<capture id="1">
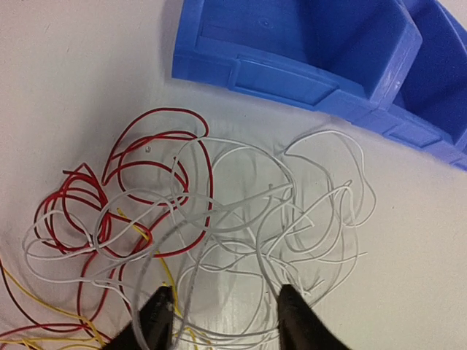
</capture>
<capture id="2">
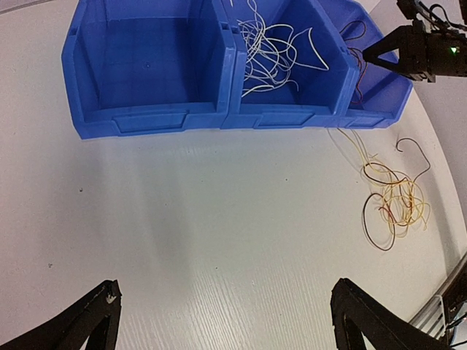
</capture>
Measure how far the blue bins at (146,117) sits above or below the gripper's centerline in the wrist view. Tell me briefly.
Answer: Nudge it 3.7cm up.
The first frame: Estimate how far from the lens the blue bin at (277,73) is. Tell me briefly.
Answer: Its depth is about 15.1cm.
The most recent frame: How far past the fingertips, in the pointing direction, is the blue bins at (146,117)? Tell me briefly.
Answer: 16.4cm more.
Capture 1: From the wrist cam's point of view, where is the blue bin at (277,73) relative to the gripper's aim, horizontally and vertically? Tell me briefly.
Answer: Move 3.3cm right and 8.0cm up to align with the blue bin at (277,73).
